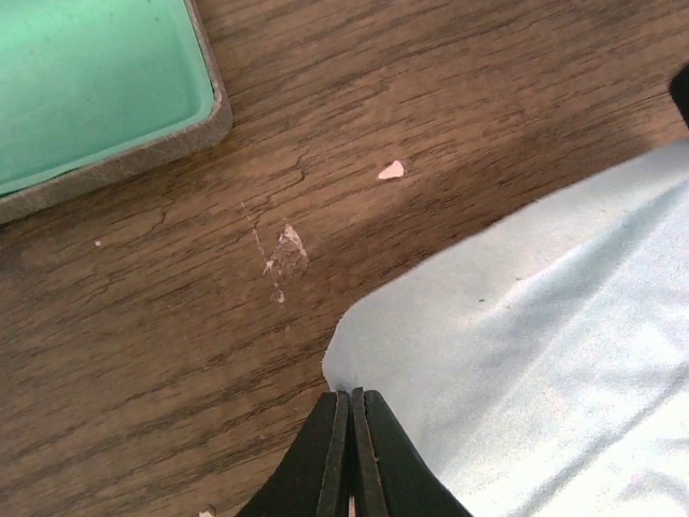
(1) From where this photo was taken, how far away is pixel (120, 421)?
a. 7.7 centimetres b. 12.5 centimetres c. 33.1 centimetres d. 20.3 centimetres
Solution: b
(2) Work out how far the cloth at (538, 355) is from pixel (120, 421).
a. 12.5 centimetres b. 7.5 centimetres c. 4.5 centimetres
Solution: a
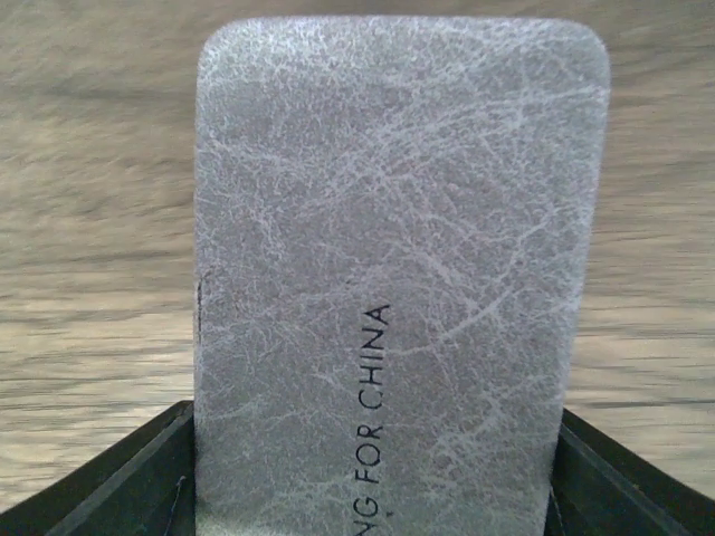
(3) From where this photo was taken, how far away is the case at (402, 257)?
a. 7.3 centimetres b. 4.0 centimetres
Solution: a
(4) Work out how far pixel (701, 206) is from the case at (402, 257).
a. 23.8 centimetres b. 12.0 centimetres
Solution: b
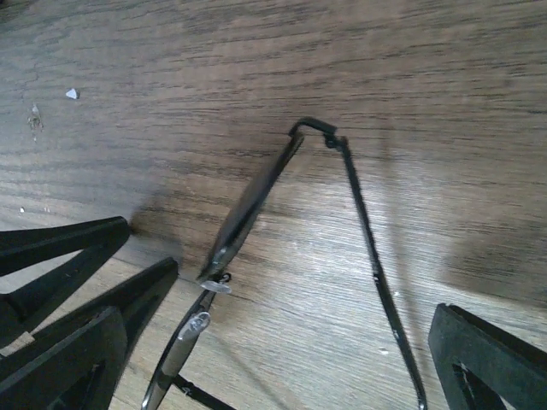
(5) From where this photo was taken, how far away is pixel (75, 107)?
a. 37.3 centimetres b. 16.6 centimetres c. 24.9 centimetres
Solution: b
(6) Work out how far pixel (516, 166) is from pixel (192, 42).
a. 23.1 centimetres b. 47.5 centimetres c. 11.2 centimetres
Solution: c
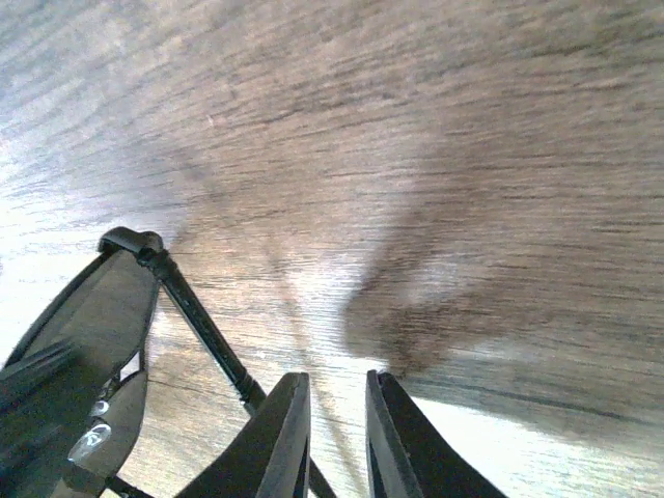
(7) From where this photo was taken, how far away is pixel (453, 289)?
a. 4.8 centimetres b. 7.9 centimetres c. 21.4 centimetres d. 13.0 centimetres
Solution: b
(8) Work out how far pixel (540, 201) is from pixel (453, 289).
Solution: 2.3 centimetres
